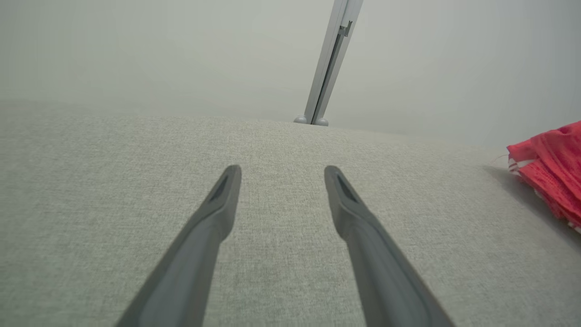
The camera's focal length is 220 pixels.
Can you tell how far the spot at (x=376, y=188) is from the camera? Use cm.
24.0 centimeters

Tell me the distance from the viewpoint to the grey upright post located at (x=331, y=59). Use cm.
59.9 centimeters

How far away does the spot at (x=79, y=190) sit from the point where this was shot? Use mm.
168 millimeters

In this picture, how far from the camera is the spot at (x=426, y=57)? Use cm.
60.7 centimeters

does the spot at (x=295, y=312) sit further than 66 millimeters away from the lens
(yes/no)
Yes

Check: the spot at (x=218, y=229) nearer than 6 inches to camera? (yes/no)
Yes

